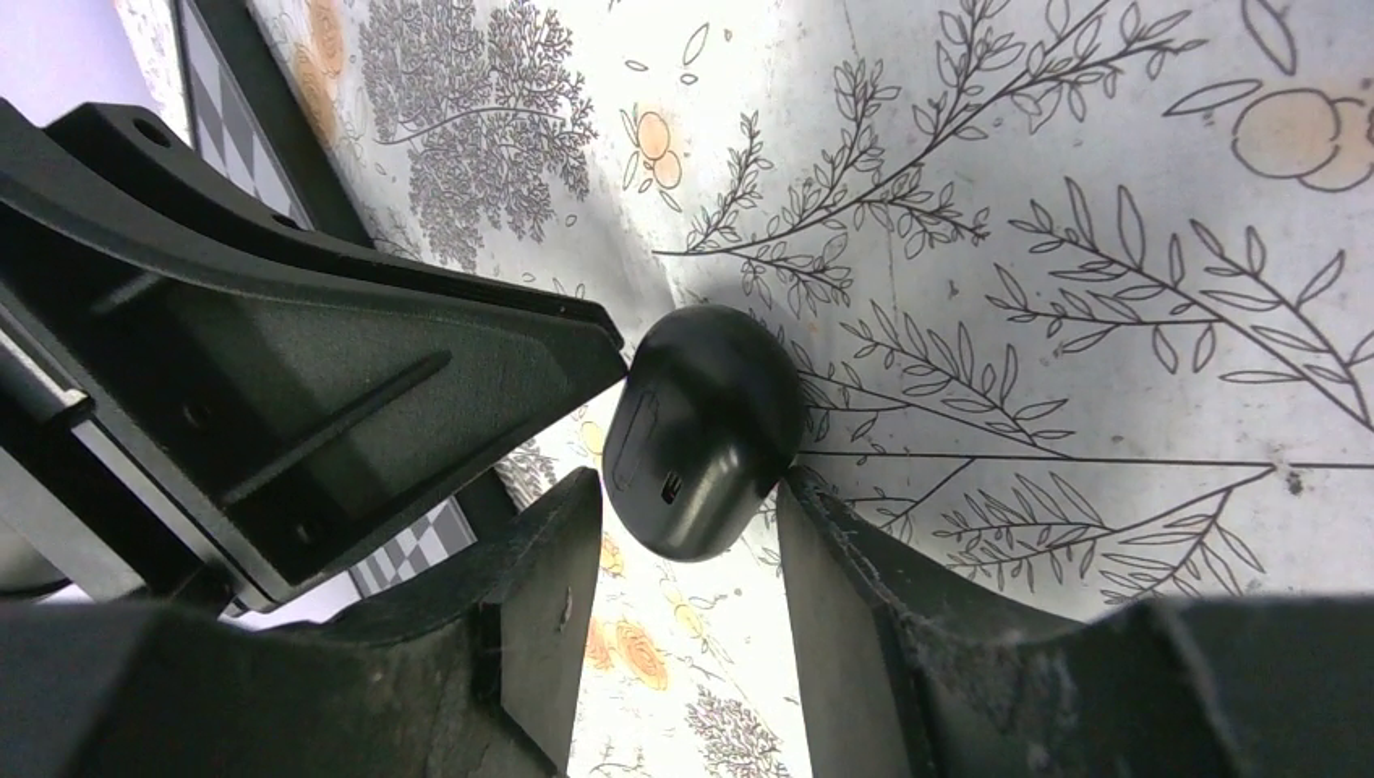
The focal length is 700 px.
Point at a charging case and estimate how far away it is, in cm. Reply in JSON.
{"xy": [705, 428], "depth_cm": 12.8}
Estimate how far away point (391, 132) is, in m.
0.240
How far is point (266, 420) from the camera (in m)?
0.131
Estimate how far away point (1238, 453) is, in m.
0.088
